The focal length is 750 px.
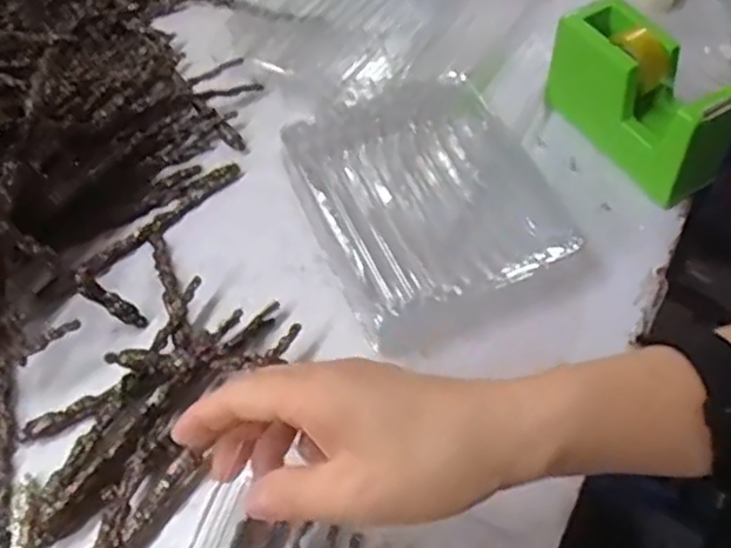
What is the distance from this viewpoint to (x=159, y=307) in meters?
0.471

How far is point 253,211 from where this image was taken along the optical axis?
20.44 inches

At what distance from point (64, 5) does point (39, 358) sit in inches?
12.53

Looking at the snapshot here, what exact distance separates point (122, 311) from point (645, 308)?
31.5cm

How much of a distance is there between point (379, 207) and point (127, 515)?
9.43 inches

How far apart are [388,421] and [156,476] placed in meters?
0.169

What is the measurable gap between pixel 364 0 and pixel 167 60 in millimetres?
170

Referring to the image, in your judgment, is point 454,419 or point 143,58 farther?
point 143,58

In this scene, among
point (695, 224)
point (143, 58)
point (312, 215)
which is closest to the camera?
point (312, 215)

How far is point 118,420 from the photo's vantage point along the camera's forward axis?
1.384 feet

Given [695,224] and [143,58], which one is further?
[695,224]

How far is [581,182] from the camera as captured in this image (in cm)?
51.0

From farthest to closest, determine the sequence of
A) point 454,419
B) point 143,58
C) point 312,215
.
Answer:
point 143,58 → point 312,215 → point 454,419

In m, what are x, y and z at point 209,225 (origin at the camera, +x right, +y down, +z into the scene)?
(-0.104, -0.033, 0.510)

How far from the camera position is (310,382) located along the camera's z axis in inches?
12.08

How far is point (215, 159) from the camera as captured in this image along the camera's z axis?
0.546 meters

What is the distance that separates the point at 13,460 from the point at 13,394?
39 millimetres

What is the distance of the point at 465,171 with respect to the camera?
515 millimetres

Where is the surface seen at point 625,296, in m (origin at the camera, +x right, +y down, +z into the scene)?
(0.160, 0.014, 0.456)

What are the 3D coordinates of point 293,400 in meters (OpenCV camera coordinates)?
(-0.029, 0.052, 0.309)

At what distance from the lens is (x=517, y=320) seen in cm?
45.4

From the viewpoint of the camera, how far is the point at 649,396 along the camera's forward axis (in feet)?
0.987

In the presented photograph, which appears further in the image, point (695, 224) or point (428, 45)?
point (695, 224)
